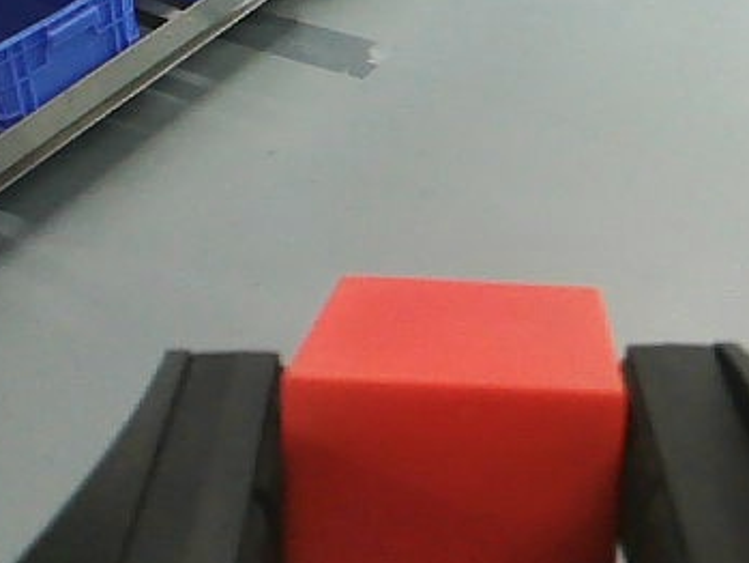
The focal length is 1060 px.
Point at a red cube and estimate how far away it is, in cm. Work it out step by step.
Location: (456, 411)
Edge pixels: (286, 479), (619, 479)
Size in pixels = 619 − 286 = 333 px
Real size ≈ 3.3 cm
Depth = focal length × real size ÷ size in pixels = 1060 × 3.3 ÷ 333 = 10.5 cm
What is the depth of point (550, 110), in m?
1.986
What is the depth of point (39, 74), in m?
1.705
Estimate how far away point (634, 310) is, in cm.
154.4
